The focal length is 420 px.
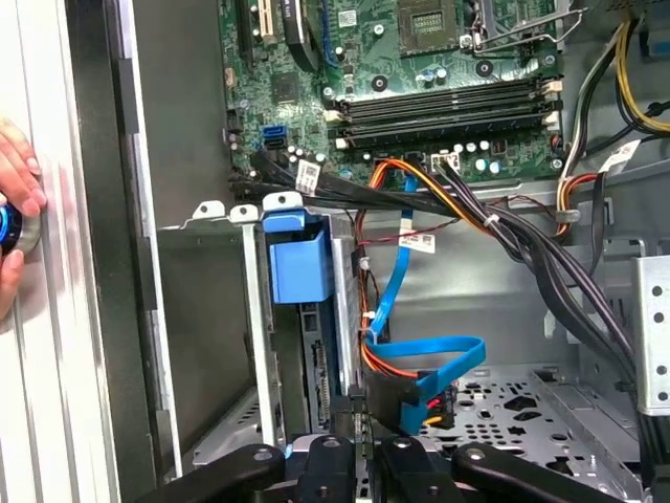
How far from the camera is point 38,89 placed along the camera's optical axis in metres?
0.376

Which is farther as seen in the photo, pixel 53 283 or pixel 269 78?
pixel 53 283

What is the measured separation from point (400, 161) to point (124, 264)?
178 mm

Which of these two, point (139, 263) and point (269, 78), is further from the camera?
point (269, 78)

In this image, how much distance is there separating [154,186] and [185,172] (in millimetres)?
41

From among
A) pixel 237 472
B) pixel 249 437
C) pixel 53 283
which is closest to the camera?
pixel 237 472

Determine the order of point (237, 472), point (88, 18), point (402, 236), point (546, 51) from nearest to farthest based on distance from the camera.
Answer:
point (237, 472) → point (88, 18) → point (402, 236) → point (546, 51)

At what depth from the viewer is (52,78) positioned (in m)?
0.373

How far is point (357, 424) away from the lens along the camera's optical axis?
0.138 m

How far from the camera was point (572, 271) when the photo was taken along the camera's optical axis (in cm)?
21.8

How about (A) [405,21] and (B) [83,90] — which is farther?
(A) [405,21]

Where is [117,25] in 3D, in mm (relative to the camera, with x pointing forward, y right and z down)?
(176, -92, -99)

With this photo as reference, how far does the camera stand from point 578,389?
0.285 meters

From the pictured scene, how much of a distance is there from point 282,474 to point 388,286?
17.0 cm

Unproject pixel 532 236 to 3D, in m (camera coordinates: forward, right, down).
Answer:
(0.235, 0.114, -0.011)

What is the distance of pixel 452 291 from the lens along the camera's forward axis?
325 mm

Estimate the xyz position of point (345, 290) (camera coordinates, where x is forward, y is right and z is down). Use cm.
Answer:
(19.3, 0.6, 1.6)

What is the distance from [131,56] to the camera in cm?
17.6

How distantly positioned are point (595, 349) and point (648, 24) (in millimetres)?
234

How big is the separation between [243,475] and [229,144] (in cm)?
26.7

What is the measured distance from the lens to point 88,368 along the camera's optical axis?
381mm

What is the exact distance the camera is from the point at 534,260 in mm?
229

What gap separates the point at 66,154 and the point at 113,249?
10.39 inches
